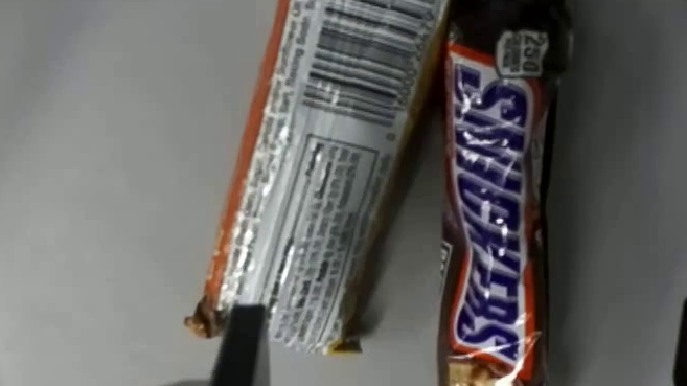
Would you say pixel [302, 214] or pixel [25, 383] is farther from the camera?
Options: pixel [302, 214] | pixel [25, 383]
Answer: pixel [25, 383]
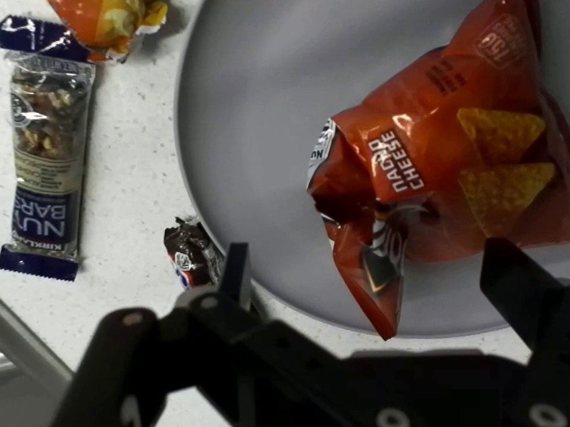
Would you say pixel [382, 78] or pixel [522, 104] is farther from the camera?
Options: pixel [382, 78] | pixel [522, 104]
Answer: pixel [382, 78]
